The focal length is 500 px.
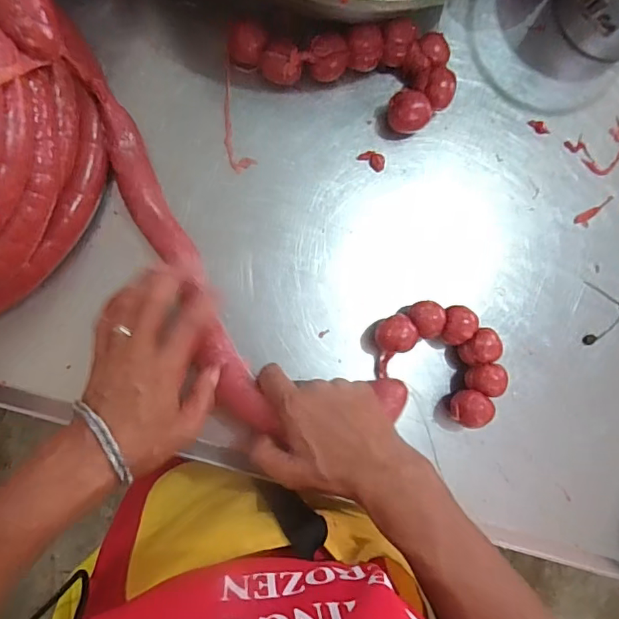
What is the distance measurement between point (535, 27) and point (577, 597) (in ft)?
4.71

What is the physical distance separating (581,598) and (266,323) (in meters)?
1.42

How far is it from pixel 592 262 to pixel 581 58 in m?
0.20

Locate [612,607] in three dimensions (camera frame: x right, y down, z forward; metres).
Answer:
(0.842, 0.834, 1.401)

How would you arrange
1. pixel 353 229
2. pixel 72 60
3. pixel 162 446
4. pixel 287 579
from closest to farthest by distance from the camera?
pixel 287 579, pixel 162 446, pixel 72 60, pixel 353 229

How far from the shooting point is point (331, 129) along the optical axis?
0.47m

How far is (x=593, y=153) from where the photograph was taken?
20.32 inches

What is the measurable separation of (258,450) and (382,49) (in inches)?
14.34

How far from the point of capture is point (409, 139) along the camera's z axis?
1.595ft

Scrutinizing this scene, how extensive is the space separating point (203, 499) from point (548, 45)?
0.55 metres

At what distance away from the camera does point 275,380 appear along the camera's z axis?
1.282 ft

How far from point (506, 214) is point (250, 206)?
0.25 m

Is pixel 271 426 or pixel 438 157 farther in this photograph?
pixel 438 157

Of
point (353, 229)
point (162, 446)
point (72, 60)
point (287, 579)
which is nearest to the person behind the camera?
point (287, 579)

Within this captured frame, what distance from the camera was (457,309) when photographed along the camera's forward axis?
1.505 ft

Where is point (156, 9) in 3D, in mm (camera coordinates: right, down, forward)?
(-151, -293, 496)

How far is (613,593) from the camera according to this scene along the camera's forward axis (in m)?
1.40

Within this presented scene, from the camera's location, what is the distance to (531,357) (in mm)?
493

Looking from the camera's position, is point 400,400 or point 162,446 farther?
point 400,400

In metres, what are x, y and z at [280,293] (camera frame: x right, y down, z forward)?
(-0.027, -0.014, 0.457)

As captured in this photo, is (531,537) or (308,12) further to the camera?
(531,537)

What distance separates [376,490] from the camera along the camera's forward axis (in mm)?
342

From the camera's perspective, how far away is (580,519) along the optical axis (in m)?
0.49
